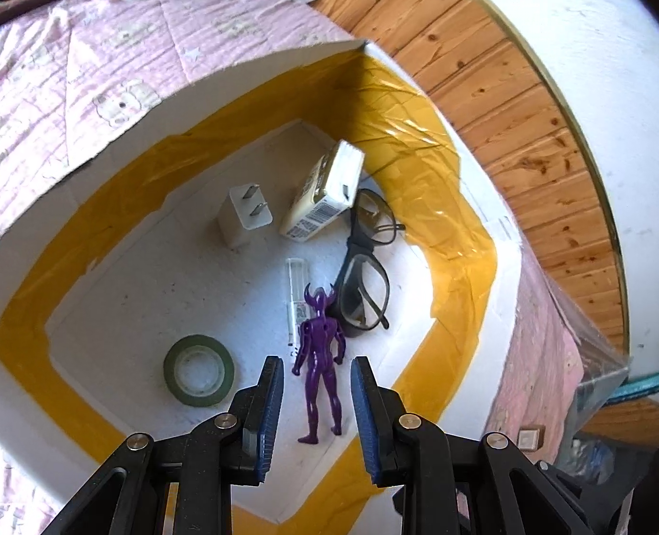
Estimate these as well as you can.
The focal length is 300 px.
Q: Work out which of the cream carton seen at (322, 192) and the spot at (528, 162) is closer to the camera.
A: The cream carton seen at (322, 192).
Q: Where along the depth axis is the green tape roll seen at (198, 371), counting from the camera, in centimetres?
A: 17.0cm.
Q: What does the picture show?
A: A black two-fingered gripper is above a white container lined with yellow tape, holding a purple horned figurine, black-framed glasses, a roll of green tape, a white charger, a small carton and a clear tube.
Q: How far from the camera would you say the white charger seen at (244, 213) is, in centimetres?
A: 17.8cm.
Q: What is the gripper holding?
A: The gripper isn't holding anything; its jaws are open.
